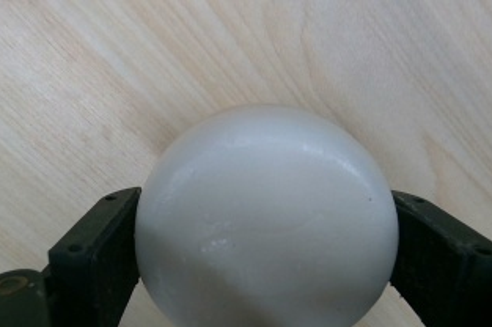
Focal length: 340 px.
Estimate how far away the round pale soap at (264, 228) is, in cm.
8.1
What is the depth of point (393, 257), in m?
0.08
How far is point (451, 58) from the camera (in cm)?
12.8
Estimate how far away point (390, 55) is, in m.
0.13
